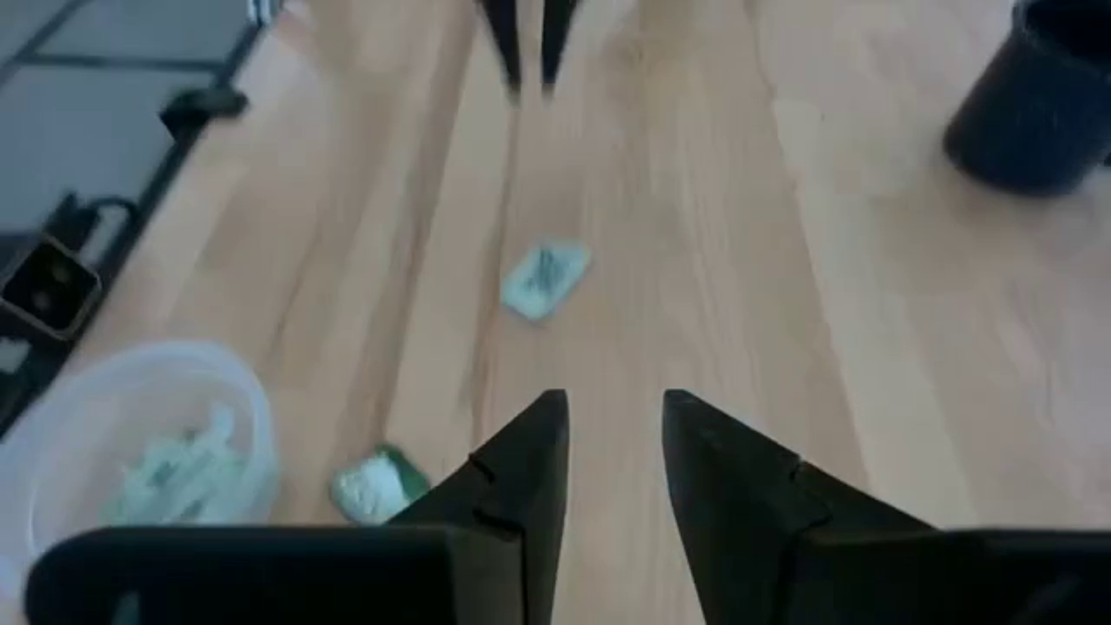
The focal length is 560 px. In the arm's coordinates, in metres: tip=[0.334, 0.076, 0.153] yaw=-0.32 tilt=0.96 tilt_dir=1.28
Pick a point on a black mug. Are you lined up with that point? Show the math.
Black mug: at (1028, 136)
Going straight down, the gripper lands at: (598, 569)
Offset right in the picture ≈ 0.269 m
Offset up in the picture ≈ 0.234 m
Picture right, in the arm's axes = (cos(yaw), sin(yaw)) = (cos(-0.32), sin(-0.32)) = (0.949, -0.315)
Picture up, in the arm's axes = (-sin(yaw), cos(yaw)) = (0.315, 0.949)
Move = offset right × picture right + offset up × picture up = 0.269 × (0.949, -0.315) + 0.234 × (0.315, 0.949) = (0.329, 0.137) m
Target = tip + move = (0.334, 0.076) + (0.329, 0.137) = (0.663, 0.213) m
Length of the move = √(0.329² + 0.137²) = 0.356 m
Lined up (within 0.02 m)? 0.356 ≥ 0.02, so no
